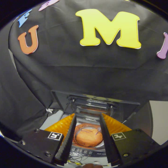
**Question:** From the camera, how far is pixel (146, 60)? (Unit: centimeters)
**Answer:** ~34.9 centimeters

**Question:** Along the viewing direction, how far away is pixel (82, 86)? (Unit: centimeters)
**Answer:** ~70.5 centimeters

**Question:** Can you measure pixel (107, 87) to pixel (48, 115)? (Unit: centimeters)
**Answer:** ~118.0 centimeters

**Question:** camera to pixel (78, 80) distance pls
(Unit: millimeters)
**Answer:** ~655 millimeters

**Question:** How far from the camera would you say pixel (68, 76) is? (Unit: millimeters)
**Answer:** ~638 millimeters

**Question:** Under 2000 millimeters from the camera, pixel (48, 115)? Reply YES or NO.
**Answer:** YES

